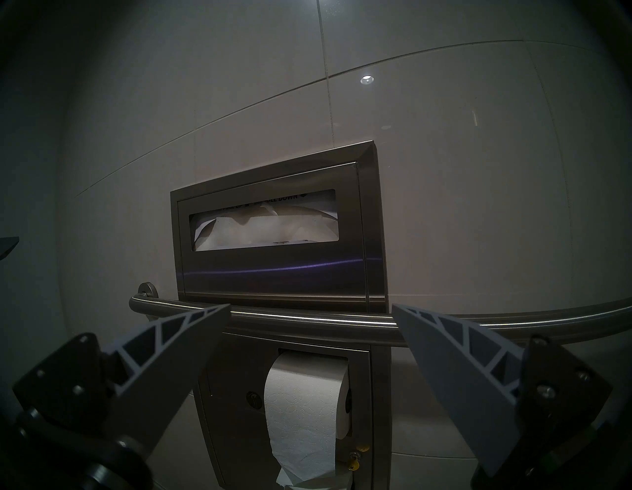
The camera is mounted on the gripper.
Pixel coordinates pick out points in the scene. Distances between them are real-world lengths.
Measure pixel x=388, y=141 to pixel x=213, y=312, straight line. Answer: 31.7 cm.
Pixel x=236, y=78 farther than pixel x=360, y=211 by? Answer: 9.3 cm.
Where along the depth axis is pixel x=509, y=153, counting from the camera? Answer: 25.9 cm.
